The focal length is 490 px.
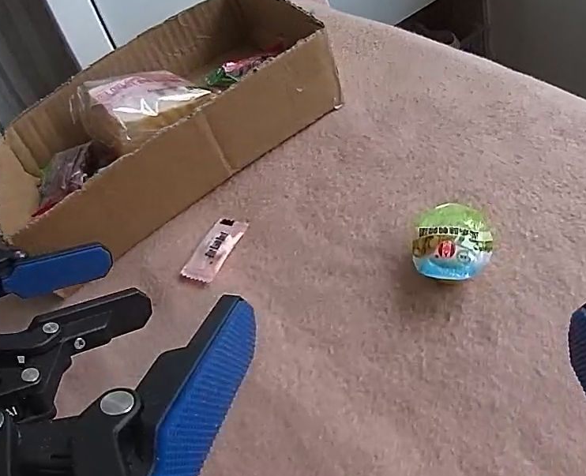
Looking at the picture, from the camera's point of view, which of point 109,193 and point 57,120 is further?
point 57,120

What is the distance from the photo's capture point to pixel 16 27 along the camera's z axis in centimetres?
46.9

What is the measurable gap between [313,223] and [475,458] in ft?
0.518

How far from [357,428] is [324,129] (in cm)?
20.4

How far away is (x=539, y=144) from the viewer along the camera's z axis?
10.28 inches

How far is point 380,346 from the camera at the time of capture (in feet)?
0.732

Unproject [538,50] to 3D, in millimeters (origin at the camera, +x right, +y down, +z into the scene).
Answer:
(423, -330, 730)

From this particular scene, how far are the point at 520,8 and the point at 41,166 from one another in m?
0.763

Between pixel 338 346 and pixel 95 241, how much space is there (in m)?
0.167

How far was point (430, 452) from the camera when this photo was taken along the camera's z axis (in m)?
0.185

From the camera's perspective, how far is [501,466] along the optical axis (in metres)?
0.171

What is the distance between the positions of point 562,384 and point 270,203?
19.7 centimetres

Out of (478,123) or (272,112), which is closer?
(478,123)

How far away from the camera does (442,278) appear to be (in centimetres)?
21.3

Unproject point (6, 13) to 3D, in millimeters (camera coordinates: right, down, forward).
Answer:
(-352, -237, 453)

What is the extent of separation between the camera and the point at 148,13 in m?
0.444

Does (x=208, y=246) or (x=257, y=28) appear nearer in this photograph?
(x=208, y=246)

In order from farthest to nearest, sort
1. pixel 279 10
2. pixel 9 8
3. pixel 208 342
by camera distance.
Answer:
pixel 9 8, pixel 279 10, pixel 208 342

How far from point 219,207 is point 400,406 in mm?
174

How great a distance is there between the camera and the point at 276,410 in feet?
0.717

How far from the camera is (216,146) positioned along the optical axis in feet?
1.001

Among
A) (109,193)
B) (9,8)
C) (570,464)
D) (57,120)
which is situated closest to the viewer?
(570,464)

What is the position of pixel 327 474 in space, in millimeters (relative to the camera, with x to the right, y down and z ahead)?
(10, 102, 192)
